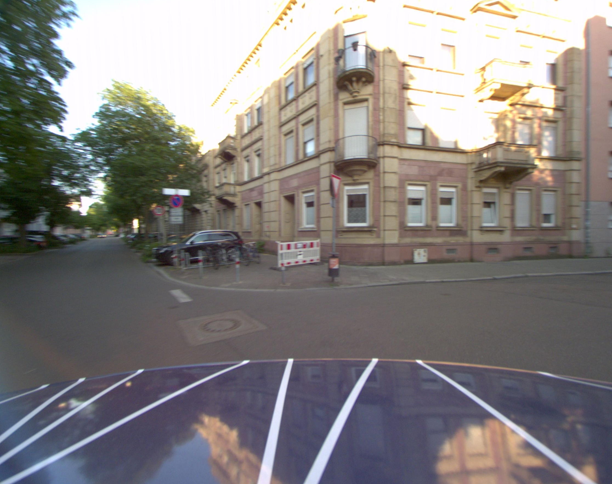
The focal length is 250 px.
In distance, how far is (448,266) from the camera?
37.8 feet

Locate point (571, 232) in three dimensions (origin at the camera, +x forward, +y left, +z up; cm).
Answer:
(1372, -1359, 51)

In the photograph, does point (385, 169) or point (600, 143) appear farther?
point (600, 143)

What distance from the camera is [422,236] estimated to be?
11344mm

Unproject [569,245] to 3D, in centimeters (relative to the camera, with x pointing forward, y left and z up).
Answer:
(1372, -1344, -14)

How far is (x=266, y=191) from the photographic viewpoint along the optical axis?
50.6ft

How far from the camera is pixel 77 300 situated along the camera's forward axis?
620 cm

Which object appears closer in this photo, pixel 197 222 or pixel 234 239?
pixel 234 239

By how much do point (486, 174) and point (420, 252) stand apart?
450 centimetres

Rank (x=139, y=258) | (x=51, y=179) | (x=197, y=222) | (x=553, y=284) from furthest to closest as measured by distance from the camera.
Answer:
(x=197, y=222) > (x=51, y=179) > (x=139, y=258) > (x=553, y=284)

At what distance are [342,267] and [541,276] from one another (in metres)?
7.14

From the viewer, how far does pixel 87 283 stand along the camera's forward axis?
8359mm

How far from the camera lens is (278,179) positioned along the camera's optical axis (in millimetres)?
14583

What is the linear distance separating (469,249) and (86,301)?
14372 millimetres

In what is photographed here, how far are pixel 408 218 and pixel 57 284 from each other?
13.8 meters

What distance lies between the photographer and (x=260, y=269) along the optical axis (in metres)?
10.6

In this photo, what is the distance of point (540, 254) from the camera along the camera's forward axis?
1323 centimetres

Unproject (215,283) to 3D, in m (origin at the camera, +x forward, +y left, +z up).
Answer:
(8.18, 3.05, -1.37)

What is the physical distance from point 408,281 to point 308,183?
21.6 ft

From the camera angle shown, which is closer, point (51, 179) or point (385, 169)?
point (385, 169)

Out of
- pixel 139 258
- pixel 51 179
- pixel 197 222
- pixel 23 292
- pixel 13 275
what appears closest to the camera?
pixel 23 292

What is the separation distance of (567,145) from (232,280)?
1792 centimetres

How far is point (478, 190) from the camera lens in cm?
1191
